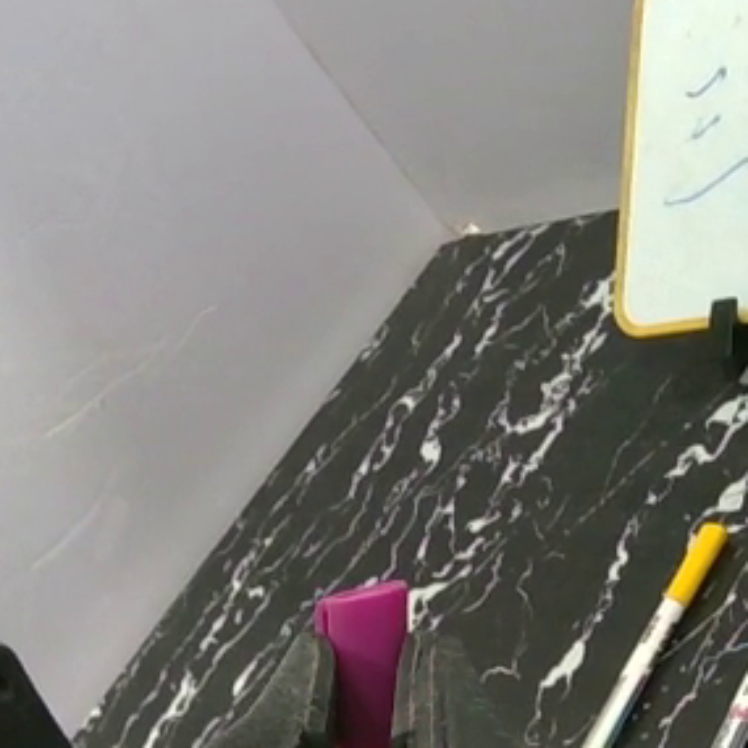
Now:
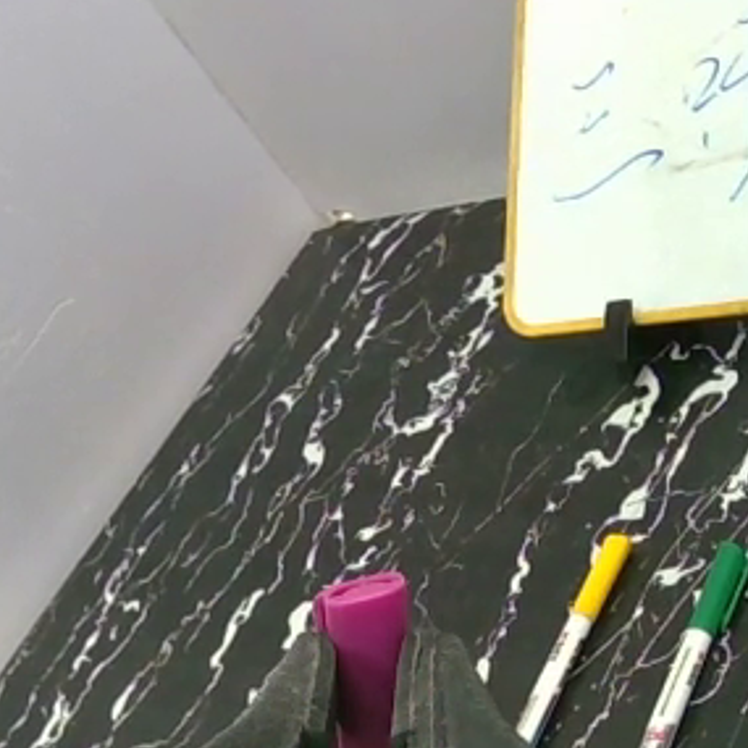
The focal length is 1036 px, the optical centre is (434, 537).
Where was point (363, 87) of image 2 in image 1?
[489, 104]
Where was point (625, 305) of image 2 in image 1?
[731, 303]
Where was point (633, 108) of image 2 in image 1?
[744, 113]
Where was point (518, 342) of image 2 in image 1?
[628, 343]
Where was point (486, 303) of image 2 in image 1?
[601, 307]
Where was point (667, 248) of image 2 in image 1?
out of view
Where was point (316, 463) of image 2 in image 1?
[432, 460]
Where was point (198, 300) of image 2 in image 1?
[330, 310]
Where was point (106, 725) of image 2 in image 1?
[227, 700]
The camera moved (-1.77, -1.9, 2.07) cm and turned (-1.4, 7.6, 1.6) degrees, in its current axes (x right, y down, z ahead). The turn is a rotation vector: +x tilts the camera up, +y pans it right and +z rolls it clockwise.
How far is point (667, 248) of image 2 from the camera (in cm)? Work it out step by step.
Same point in image 1: out of view, so can't triangulate
Depth by eye ≈ 50.0 cm
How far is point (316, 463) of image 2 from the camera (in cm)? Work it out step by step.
Same point in image 1: (432, 460)
Lens distortion: small
With the camera's turn undone = (432, 460) rotated by (1.4, -7.6, -1.6) degrees = (291, 436)
Parallax in y = 436 - 463 = -27 px
Pixels from centre = 436 - 537 = -101 px
Depth = (focal length × move down - pixels from centre × move ahead) / parallax = (1036 × (-1.9) - (-101) × 2.07) / (-27) = (-1968.4 - (-209.07)) / (-27) = -1759.33 / (-27) = 65.2 cm
